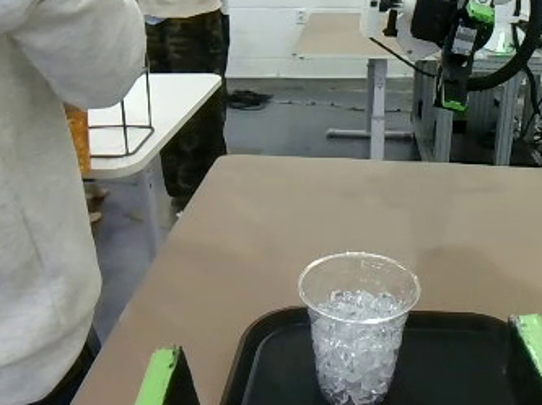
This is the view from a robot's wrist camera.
**Question:** How long is the iced cup, measured along its longest visible side? Answer in a sentence.
**Answer:** I make the iced cup about 0.120 meters.

**Question:** So how far away from us is the iced cup in this picture? Answer in a sentence.
**Answer:** I'd estimate 0.398 meters.

